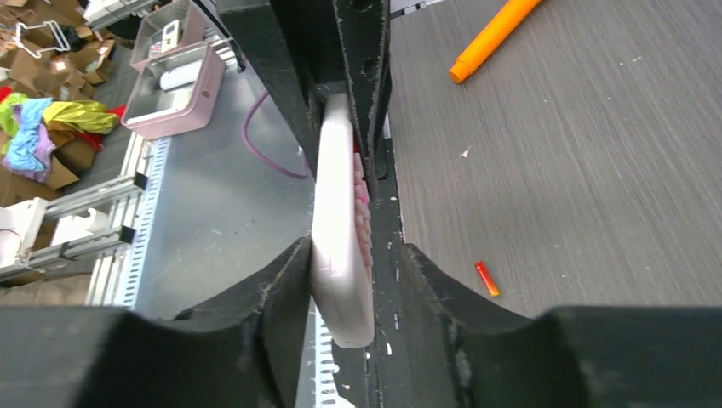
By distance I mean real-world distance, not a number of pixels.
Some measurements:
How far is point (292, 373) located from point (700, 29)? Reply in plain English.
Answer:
The direct distance between point (292, 373) and point (700, 29) works out to 0.625 meters.
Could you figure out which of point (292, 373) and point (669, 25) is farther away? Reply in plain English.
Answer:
Between point (669, 25) and point (292, 373), the one that lies farther from the camera is point (669, 25).
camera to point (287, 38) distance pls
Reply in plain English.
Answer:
In this image, the depth of point (287, 38) is roughly 0.158 meters.
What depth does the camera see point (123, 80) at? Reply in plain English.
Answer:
In camera coordinates, point (123, 80) has a depth of 2.770 meters.
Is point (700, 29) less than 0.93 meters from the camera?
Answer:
yes
